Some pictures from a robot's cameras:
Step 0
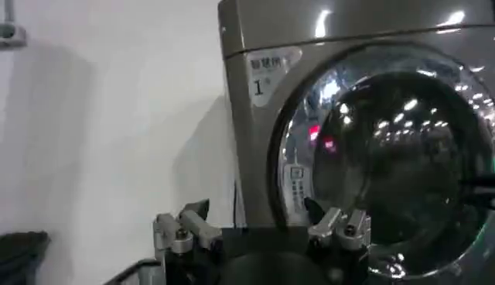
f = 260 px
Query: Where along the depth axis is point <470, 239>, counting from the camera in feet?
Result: Approximately 1.8 feet
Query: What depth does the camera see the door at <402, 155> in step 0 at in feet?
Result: Approximately 2.0 feet
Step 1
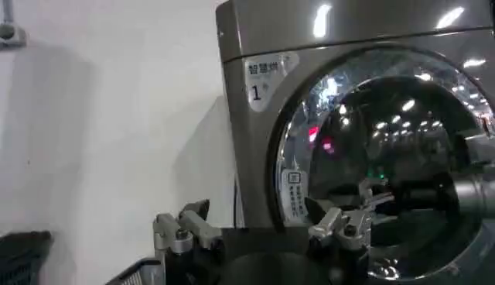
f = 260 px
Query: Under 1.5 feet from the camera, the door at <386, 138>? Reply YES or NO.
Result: NO
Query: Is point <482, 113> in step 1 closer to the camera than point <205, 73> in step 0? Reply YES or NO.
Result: YES
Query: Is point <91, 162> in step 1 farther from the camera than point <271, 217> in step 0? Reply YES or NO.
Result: YES
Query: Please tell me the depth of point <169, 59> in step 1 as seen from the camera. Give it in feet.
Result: Approximately 4.5 feet
